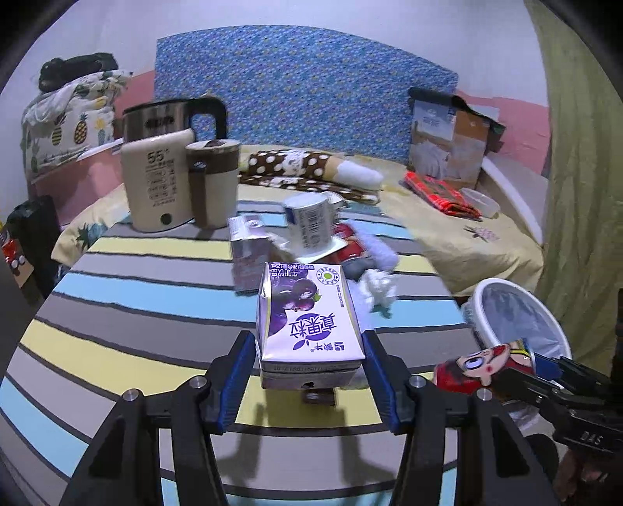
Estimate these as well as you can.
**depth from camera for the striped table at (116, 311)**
20.2 centimeters

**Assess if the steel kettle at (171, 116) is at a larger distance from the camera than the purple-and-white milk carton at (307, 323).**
yes

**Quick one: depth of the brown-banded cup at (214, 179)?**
30.7 centimeters

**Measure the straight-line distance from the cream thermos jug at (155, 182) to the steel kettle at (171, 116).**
10.8 centimeters

